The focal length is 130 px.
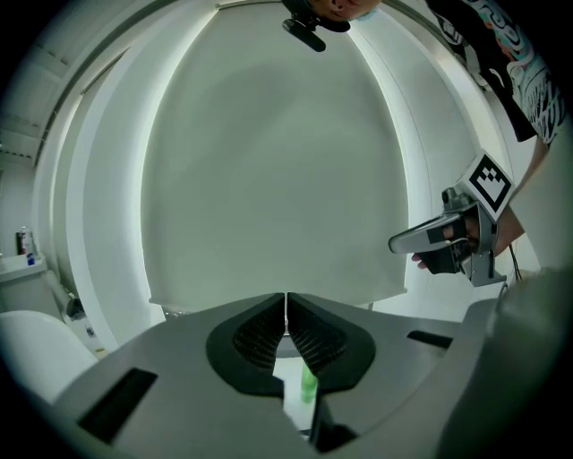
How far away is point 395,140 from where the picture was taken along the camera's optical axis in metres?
0.281

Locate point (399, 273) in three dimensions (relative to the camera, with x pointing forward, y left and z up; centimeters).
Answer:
(30.2, -31.4, -12.5)

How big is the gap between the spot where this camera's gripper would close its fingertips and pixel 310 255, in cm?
19.0

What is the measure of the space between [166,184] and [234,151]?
0.196 m

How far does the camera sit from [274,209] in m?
0.287

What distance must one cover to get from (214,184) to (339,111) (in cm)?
37.4

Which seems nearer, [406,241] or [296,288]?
[406,241]

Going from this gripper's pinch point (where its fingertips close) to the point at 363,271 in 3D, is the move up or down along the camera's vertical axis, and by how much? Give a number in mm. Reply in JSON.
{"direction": "down", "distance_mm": 51}

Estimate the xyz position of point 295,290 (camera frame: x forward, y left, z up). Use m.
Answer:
(0.296, -0.019, -0.141)

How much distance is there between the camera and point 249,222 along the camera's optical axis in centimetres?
28.5

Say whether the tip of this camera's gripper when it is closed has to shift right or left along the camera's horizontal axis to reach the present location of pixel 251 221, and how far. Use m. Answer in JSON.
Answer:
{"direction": "left", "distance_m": 0.085}

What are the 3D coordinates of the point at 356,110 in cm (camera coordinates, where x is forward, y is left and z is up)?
(28.3, -19.7, 33.5)

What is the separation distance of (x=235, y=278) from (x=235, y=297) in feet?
0.162

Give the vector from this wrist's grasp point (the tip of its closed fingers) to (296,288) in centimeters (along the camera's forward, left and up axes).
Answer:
(18.7, -1.5, -8.3)

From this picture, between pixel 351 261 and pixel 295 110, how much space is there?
1.311 ft

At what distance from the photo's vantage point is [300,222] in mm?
290

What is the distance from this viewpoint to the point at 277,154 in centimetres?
28.1

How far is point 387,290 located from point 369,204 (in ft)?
0.791

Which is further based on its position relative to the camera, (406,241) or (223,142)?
(223,142)

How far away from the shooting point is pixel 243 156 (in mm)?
278

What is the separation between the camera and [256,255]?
0.949ft

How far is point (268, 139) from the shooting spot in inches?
10.96

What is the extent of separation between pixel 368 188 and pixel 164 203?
51.1 cm

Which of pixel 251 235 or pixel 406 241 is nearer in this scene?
pixel 406 241

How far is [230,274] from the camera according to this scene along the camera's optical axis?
288 millimetres
